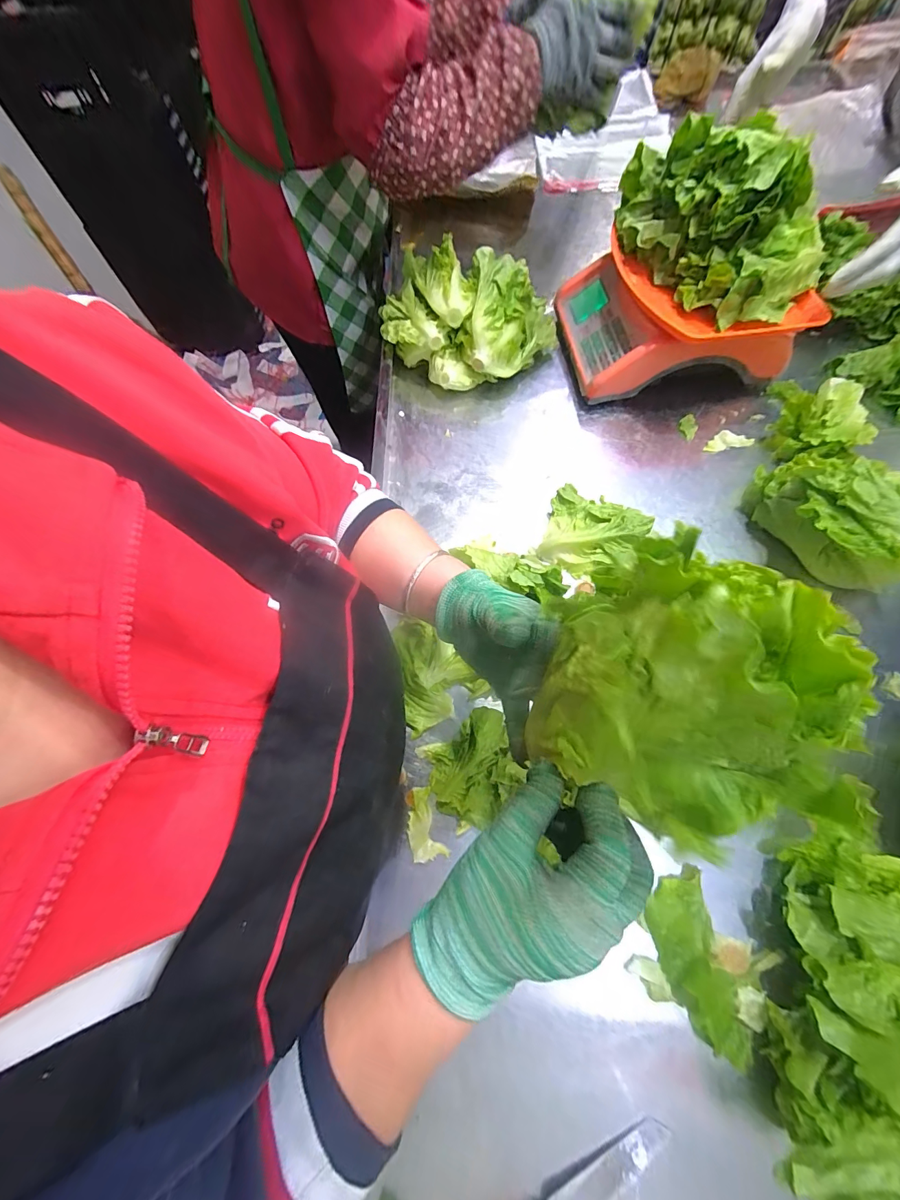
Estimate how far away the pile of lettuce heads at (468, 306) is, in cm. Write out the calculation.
Endpoints: (380, 313), (553, 313)
Physical size ≈ 27.2 cm
Apparent size = 553 - 380 = 173 px
Focal length ≈ 400 px
Distance = focal length × physical size / apparent size = 400 × 27.2 / 173 = 62.9 cm
